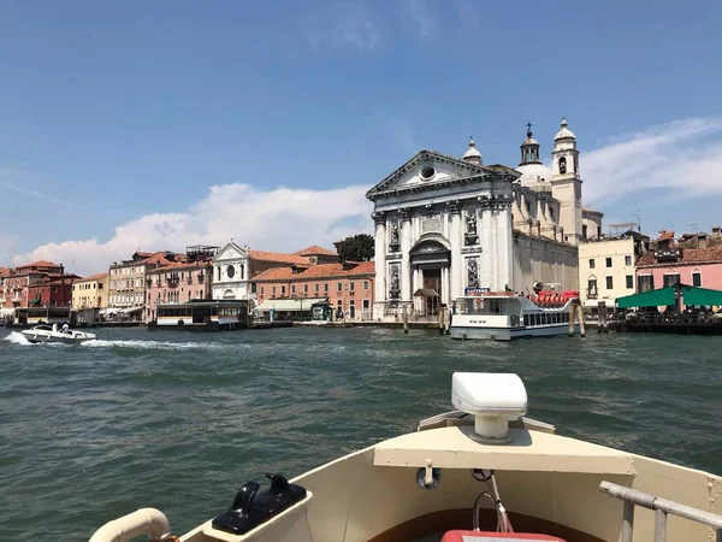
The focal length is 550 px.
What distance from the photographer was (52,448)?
8.41 metres

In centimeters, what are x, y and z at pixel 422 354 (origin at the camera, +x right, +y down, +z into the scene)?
(263, 354, 2319)

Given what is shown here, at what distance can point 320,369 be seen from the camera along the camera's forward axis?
59.8 ft

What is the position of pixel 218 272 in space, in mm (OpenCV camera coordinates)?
(-16932, 214, 65000)

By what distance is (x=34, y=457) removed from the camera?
7938 mm

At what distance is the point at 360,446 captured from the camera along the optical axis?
8.24m

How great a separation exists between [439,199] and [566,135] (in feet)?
62.2

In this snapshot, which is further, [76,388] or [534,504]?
[76,388]

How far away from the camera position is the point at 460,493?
14.2 ft

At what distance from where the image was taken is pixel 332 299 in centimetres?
5569

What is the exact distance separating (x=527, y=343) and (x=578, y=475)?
2671 centimetres

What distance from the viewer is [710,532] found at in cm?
342

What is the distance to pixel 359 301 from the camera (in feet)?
178

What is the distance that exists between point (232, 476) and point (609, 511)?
471 centimetres

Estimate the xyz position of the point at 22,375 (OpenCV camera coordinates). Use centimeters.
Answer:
(-1065, 327, 1720)

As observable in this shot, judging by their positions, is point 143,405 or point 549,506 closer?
point 549,506

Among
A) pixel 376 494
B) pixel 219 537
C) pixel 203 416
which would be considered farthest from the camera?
pixel 203 416

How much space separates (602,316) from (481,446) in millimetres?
37350

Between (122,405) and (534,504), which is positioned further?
(122,405)

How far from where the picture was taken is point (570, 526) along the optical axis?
13.3 ft

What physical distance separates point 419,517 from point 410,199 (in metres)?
45.1

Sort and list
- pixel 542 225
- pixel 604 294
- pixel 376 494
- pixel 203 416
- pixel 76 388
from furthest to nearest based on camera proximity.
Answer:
pixel 542 225
pixel 604 294
pixel 76 388
pixel 203 416
pixel 376 494

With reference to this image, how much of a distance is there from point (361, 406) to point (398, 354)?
11.8 metres
